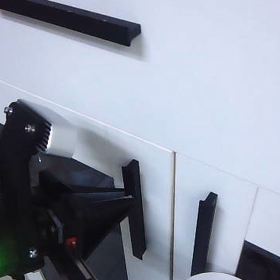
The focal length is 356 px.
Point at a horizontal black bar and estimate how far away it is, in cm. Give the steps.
Position in the image: (59, 17)
Edges: (53, 24), (59, 3)
Apparent size = sqrt((59 - 53)^2 + (24 - 3)^2) = 22 px
True size: about 1.5 cm
Distance from the camera = focal length * true size / apparent size = 356 * 1.5 / 22 = 24.3 cm
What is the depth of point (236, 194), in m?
0.27
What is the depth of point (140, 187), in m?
0.33
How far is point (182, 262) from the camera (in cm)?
38.4
